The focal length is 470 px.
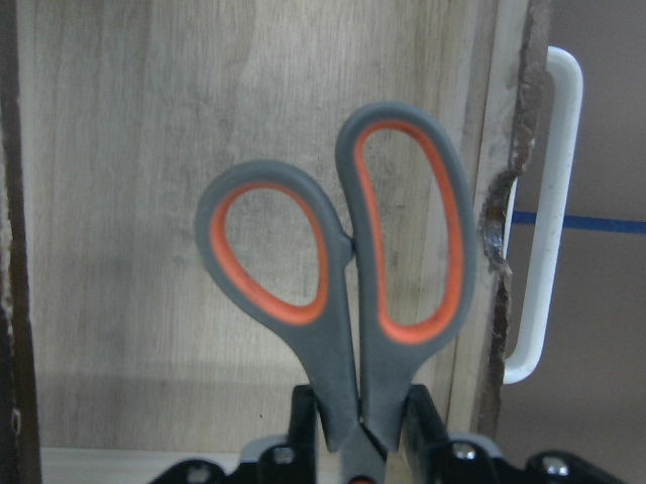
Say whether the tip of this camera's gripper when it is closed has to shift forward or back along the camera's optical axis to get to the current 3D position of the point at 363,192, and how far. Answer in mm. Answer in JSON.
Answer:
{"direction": "back", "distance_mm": 27}

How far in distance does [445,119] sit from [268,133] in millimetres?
92

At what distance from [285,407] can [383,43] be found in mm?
208

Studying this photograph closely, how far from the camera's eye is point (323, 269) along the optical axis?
13.5 cm

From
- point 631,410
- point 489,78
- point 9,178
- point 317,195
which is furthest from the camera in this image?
point 631,410

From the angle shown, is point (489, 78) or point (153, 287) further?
point (153, 287)

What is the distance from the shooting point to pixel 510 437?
386mm

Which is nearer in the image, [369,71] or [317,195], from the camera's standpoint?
[317,195]

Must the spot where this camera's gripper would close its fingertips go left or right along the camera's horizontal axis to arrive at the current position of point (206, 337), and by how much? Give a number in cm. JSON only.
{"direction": "left", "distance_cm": 7.7}

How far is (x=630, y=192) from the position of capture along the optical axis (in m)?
0.35

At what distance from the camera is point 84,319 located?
9.89 inches

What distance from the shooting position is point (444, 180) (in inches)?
5.84

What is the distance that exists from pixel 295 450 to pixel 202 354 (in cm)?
15.8

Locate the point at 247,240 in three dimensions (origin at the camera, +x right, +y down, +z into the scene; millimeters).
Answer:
(-41, -2, 253)

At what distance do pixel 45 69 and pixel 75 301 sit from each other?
0.393 ft

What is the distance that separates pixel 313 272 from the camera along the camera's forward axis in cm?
25.9

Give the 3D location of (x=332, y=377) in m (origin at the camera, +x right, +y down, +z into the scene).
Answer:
(0.002, 0.040, 0.139)

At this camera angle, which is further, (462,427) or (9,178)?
(462,427)

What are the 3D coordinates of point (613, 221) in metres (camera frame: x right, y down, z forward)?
(0.222, -0.017, 0.359)

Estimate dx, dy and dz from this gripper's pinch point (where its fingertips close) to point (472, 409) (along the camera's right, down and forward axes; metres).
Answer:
(0.056, 0.019, 0.055)

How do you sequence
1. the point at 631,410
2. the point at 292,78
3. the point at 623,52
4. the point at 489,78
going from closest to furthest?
the point at 489,78, the point at 292,78, the point at 623,52, the point at 631,410

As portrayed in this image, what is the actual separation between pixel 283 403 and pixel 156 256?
0.359 ft

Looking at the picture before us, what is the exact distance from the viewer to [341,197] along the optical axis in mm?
254

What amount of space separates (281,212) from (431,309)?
3.82 inches

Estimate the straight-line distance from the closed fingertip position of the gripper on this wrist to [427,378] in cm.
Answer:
10.6

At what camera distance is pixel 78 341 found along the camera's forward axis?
0.25 metres

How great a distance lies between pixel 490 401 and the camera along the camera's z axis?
0.688 feet
